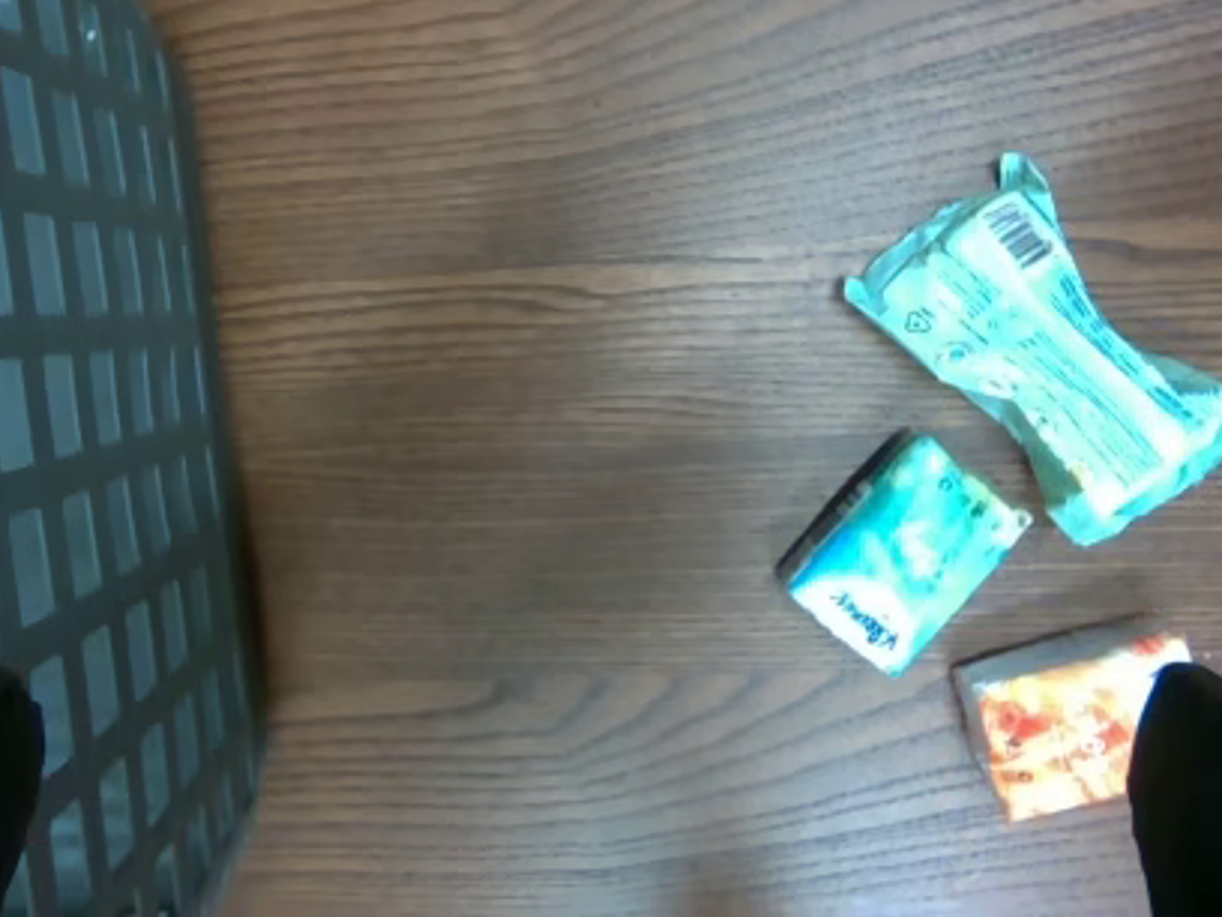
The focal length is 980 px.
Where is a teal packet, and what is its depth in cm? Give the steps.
Position in the image: (1124, 421)
Opposite edges: (936, 219), (1185, 486)
Size in pixels = √((1185 - 936)² + (486 - 219)²) = 365 px
Actual size ≈ 12.1 cm
Depth = focal length · actual size / size in pixels = 980 · 12.1 / 365 = 32.5 cm
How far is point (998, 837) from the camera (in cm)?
37.1
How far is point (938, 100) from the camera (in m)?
0.354
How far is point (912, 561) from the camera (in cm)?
33.9
